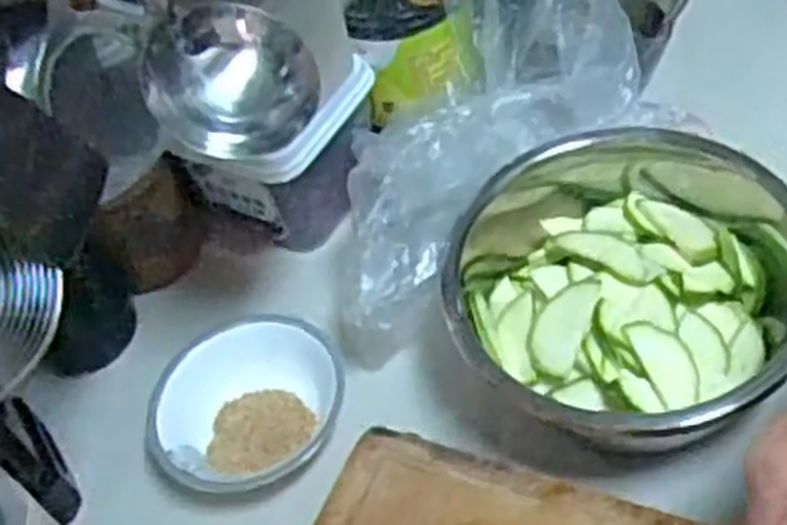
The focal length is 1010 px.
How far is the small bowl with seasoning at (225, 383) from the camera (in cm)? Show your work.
Edges: (148, 409), (339, 409)
Real size ~ 12.1 cm
Apparent size = 339 - 148 = 191 px
Distance from the camera = focal length * real size / apparent size = 1010 * 12.1 / 191 = 64.0 cm
